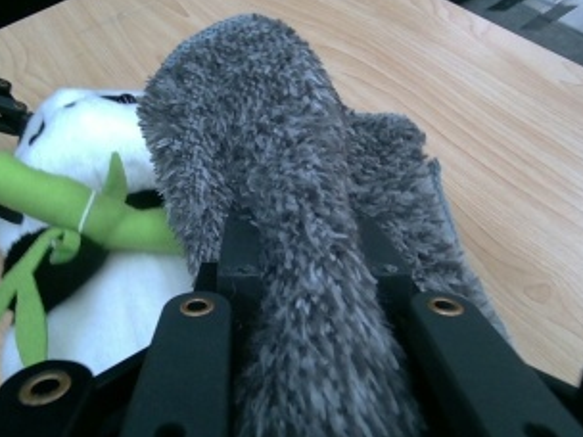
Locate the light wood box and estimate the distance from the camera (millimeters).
not in this picture
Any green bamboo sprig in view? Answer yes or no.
yes
